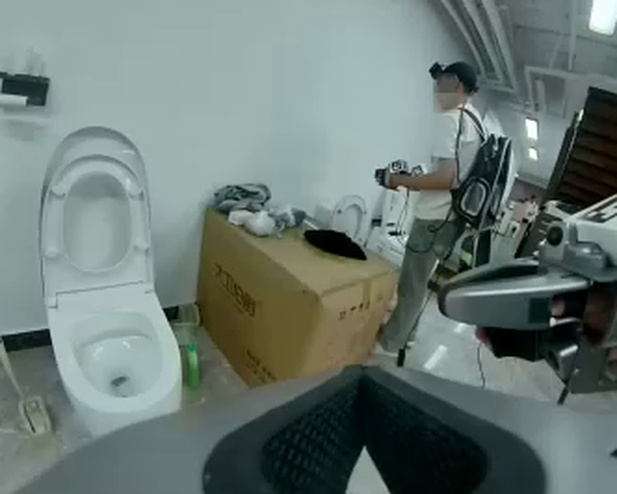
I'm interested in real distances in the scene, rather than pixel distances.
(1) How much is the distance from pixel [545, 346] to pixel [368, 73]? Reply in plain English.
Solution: Roughly 2.06 m.
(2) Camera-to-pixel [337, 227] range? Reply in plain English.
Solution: That's 1.90 m.
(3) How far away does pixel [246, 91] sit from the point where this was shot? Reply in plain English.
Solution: It's about 1.28 m away.
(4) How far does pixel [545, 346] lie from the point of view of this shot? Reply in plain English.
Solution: Maybe 0.17 m.
